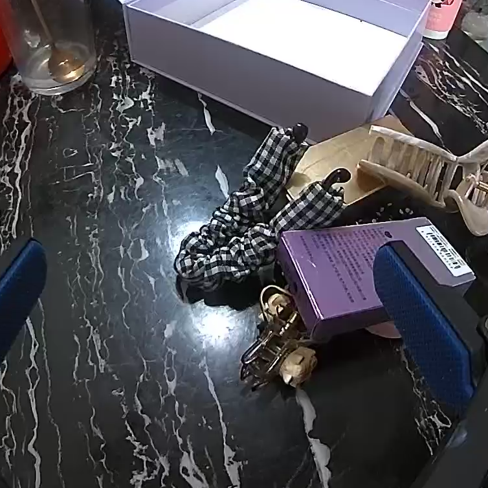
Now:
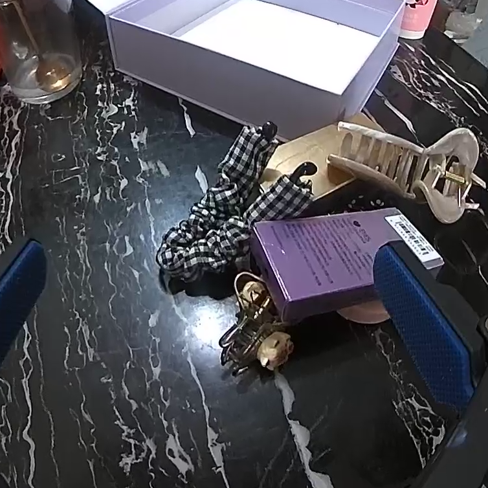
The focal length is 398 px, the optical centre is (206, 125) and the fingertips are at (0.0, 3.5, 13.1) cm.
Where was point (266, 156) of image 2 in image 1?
[294, 159]
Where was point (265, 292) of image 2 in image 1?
[291, 305]
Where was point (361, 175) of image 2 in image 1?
[392, 181]
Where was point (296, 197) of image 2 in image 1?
[328, 206]
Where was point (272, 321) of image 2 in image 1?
[298, 337]
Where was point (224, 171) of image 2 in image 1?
[250, 174]
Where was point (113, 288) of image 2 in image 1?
[127, 296]
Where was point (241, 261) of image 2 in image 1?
[264, 271]
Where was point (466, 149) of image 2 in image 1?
out of view
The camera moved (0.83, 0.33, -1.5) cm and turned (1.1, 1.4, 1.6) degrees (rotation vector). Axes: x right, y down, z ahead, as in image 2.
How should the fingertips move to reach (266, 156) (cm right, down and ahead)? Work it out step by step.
Same point in image 1: (294, 159)
Lens distortion: too large to triangulate
Depth: about 21.8 cm
Right of the camera = (x - centre x) * depth / focal length = (266 - 206) * 21.8 / 398 = 3.3 cm
Down from the camera = (y - centre y) * depth / focal length = (156 - 125) * 21.8 / 398 = 1.7 cm
Offset = (right, down, depth) - fingertips = (3.3, 1.7, 21.8) - (0.0, 3.5, 13.1) = (3.3, -1.8, 8.7) cm
Between the fingers? no
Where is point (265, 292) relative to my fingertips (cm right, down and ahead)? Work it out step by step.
Same point in image 1: (291, 305)
Lens distortion: too large to triangulate
Depth: about 17.4 cm
Right of the camera: about 2.8 cm
Down from the camera: about 7.8 cm
Offset = (right, down, depth) - fingertips = (2.8, 7.8, 17.4) - (0.0, 3.5, 13.1) = (2.8, 4.3, 4.3) cm
Between the fingers? no
